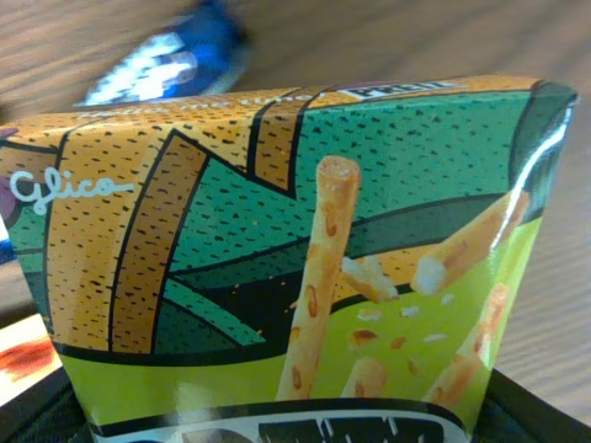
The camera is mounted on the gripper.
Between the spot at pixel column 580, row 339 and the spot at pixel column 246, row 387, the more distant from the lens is the spot at pixel column 580, row 339.
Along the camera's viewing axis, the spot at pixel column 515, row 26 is 18.1 centimeters out.
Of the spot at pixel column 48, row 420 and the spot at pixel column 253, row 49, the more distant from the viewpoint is the spot at pixel column 253, row 49.
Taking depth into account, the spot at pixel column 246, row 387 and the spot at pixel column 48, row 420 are 3.2 centimeters apart.
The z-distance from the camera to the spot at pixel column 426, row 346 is 6.3 centimeters.
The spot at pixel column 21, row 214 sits 5.3 centimeters from the camera.
